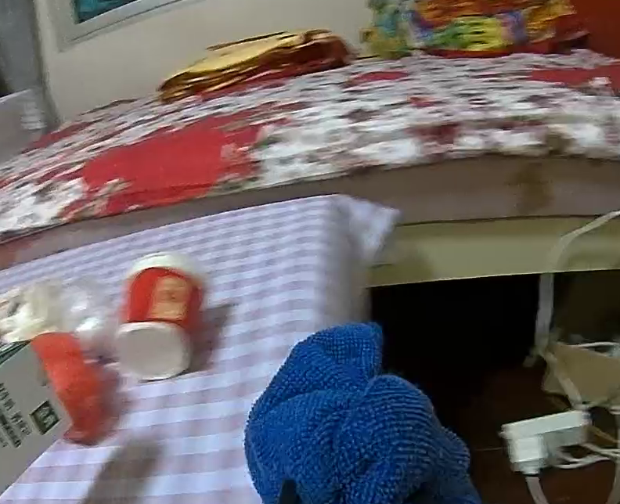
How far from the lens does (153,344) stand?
320 millimetres

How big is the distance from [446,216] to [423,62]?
0.692m

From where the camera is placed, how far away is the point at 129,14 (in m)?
1.981

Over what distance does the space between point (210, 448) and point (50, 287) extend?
9.50 inches

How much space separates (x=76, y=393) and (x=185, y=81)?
1.123 m

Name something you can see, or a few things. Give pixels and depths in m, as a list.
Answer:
- power strip [549,436]: 0.636 m
- bunched blue cloth [353,435]: 0.099 m

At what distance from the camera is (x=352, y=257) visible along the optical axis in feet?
1.680

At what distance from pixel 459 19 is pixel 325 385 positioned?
4.403 ft

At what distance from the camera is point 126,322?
0.329 meters

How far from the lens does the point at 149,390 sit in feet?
1.071

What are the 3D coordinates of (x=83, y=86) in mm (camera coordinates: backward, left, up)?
(-2102, 1108, 876)

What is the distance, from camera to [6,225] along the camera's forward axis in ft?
2.237

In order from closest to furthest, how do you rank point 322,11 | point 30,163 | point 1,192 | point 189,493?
point 189,493 < point 1,192 < point 30,163 < point 322,11

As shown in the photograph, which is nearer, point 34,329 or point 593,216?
point 34,329

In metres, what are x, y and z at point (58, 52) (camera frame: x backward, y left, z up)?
(-2.033, 1.246, 1.076)

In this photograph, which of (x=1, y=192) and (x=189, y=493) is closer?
(x=189, y=493)

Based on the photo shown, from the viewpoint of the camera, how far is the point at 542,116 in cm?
55.6

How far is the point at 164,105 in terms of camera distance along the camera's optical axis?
121.8 cm
